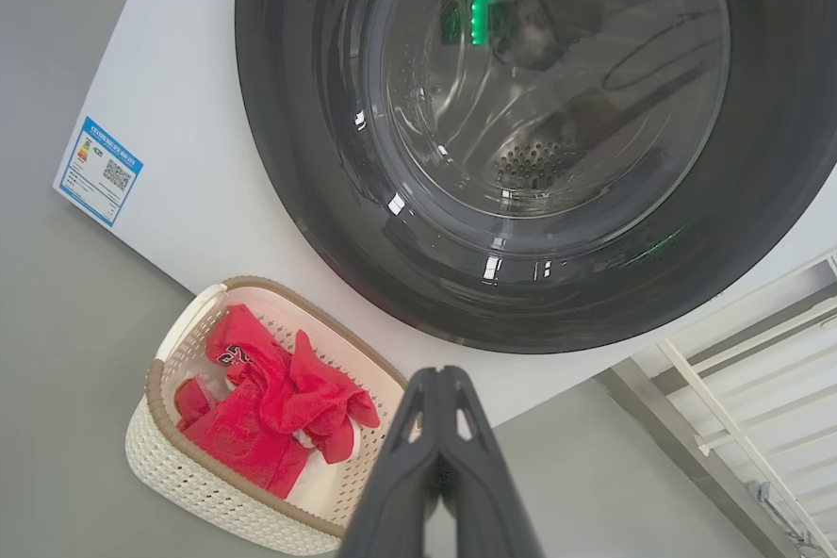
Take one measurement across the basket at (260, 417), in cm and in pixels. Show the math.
Physical span: about 24.5 cm
Edges: (214, 524), (311, 304)
Apparent span = sqrt((311 - 214)^2 + (524 - 304)^2) = 240 px
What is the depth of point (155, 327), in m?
0.537
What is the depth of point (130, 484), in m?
0.429
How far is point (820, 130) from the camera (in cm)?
33.5
